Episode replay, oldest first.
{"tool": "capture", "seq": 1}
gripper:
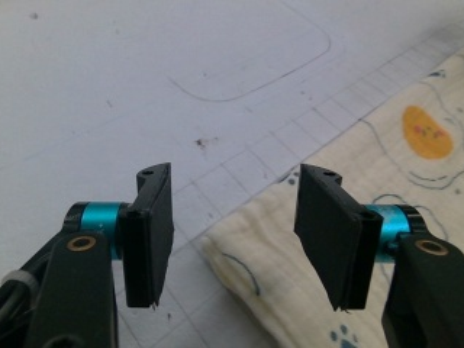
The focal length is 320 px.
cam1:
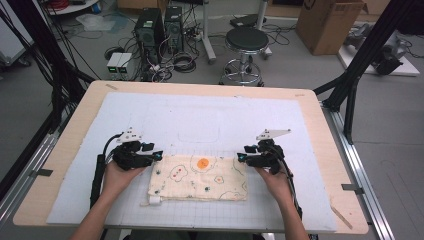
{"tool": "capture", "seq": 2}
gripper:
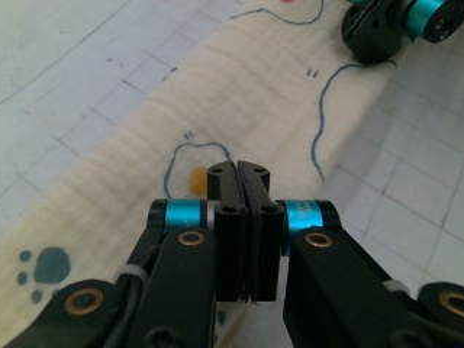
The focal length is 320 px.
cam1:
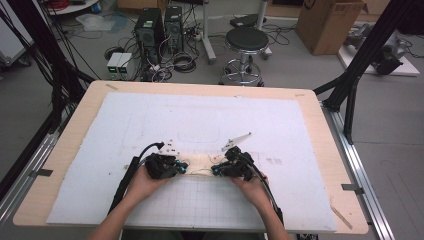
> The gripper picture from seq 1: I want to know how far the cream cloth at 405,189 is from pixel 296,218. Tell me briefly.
My estimate is 95 millimeters.
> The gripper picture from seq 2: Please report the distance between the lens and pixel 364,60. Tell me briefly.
I'd say 139 millimeters.
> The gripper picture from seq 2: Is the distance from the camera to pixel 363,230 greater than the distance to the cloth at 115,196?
yes
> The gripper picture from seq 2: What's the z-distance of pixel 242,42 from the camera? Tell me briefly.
Pixel 242,42 sits about 130 millimeters away.
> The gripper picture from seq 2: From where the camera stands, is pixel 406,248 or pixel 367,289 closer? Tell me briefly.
Pixel 367,289 is closest.
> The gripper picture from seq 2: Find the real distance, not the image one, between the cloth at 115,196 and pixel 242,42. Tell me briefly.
It's about 82 millimeters.
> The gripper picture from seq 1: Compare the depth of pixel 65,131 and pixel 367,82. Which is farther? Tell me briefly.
Pixel 367,82 is more distant.
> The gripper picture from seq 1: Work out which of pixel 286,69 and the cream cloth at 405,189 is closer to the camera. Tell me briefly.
The closer one is the cream cloth at 405,189.
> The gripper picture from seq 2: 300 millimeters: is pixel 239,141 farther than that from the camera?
no
